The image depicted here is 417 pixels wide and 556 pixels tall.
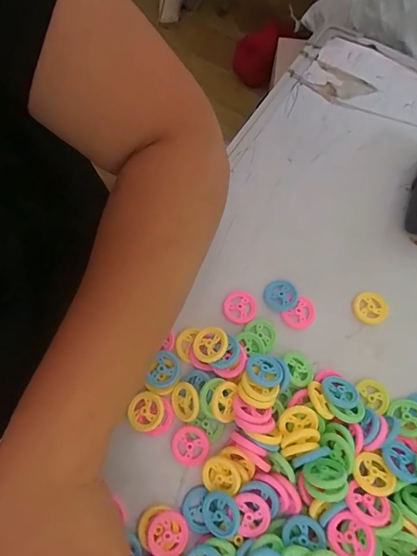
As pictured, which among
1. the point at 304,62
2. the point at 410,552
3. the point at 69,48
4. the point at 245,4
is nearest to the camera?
the point at 69,48

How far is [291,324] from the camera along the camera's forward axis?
1.026ft

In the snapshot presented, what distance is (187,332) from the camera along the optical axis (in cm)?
30.9

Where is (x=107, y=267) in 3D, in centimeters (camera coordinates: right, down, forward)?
(-7.2, -0.8, 24.8)

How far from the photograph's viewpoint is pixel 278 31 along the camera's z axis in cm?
112.6

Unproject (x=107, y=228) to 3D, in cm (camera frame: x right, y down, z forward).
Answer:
(-7.0, -3.4, 24.2)

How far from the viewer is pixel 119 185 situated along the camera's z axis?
232mm

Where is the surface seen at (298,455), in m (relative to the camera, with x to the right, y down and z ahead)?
(0.066, 0.130, 0.258)

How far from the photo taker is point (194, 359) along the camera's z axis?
29.2 centimetres

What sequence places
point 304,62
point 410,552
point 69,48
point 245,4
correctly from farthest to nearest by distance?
point 245,4
point 304,62
point 410,552
point 69,48

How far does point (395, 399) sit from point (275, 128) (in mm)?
288

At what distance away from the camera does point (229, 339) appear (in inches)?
11.33

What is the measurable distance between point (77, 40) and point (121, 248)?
4.94 inches

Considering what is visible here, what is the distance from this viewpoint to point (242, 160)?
392 millimetres

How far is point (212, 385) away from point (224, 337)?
0.038 m

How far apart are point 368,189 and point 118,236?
273 millimetres

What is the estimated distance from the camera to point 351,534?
0.777ft

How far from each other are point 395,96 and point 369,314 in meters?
0.264

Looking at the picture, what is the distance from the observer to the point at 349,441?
0.860 ft

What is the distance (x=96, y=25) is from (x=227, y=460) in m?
0.301

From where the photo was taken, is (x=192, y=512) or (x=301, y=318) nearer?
(x=192, y=512)

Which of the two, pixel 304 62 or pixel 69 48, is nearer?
pixel 69 48
